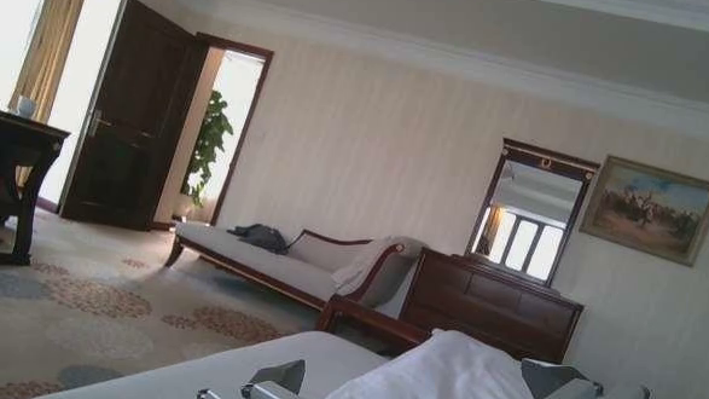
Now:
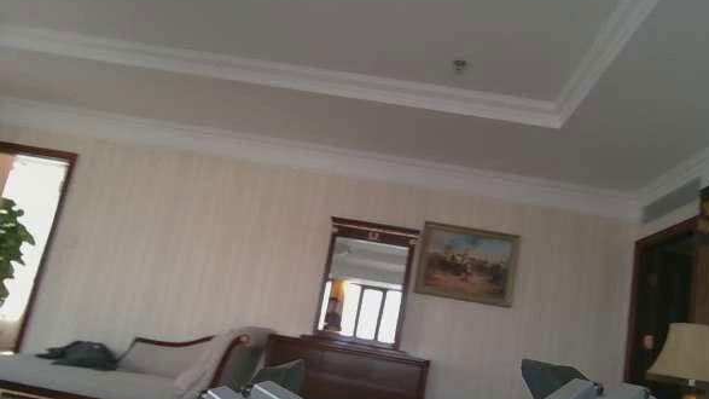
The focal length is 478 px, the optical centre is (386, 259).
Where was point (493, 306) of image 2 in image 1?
[669, 261]
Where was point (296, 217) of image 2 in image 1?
[466, 133]
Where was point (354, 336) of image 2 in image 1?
[504, 265]
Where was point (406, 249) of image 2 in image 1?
[579, 184]
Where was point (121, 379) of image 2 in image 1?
[289, 264]
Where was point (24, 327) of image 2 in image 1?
[220, 204]
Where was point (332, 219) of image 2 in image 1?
[504, 140]
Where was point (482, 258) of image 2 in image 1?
[669, 205]
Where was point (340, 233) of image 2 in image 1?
[509, 157]
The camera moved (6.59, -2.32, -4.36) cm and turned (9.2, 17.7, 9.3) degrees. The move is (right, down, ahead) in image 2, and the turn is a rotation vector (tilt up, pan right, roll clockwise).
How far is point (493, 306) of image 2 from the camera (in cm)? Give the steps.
Same point in image 1: (669, 261)
Lens distortion: small
With the camera's turn undone = (669, 261) rotated by (-9.2, -17.7, -9.3) degrees = (500, 304)
Disparity in x = 500 - 493 = 7 px, too small to triangulate
Estimated depth ≈ 377.0 cm
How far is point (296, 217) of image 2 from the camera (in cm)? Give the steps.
Same point in image 1: (466, 133)
Lens distortion: small
With the camera's turn undone = (466, 133) rotated by (-9.2, -17.7, -9.3) degrees = (303, 214)
Disparity in x = 303 - 296 = 7 px, too small to triangulate
Estimated depth ≈ 392.3 cm
